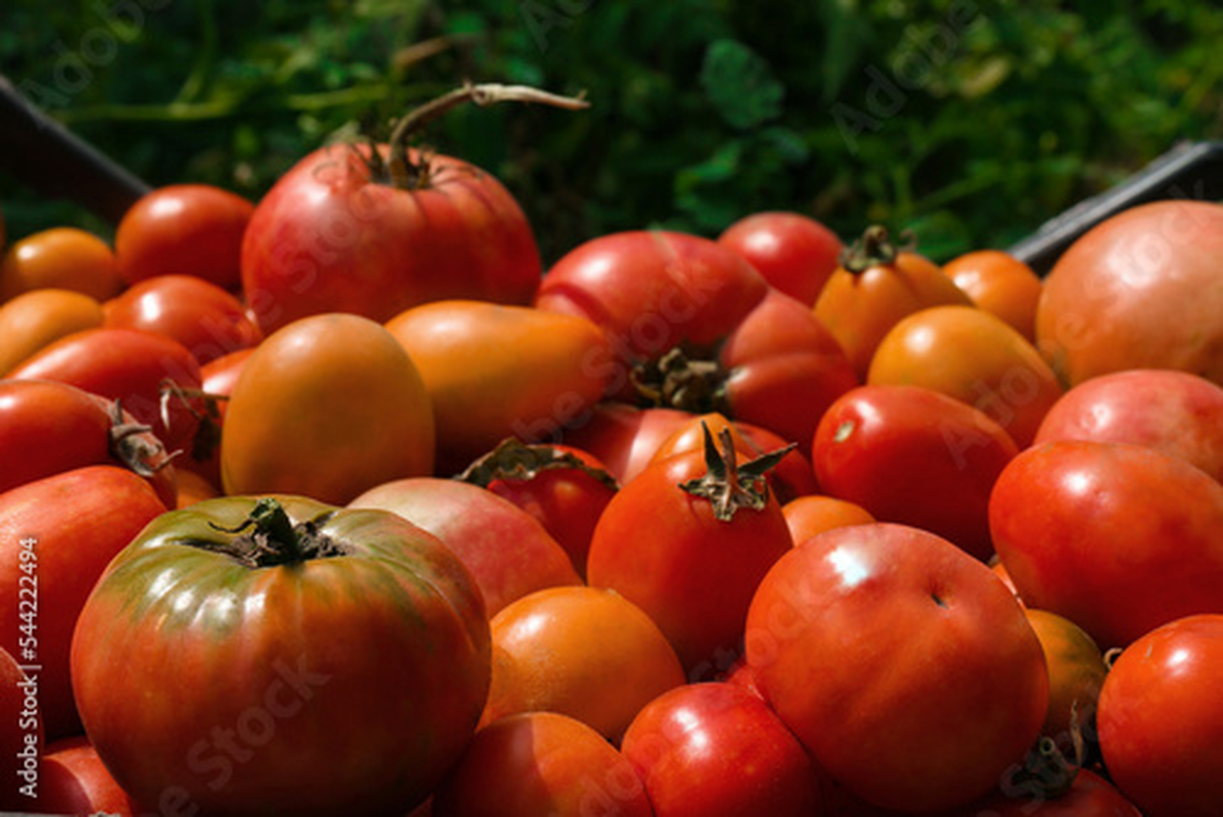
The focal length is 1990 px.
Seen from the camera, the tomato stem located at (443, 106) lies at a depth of 630 millimeters.
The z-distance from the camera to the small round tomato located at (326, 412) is 546 millimeters.
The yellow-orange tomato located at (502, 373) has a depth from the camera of 577 millimeters.
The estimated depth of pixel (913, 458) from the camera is 550 millimeters.
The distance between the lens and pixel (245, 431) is 550 millimeters.
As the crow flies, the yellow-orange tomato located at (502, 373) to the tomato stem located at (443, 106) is 102 millimeters.
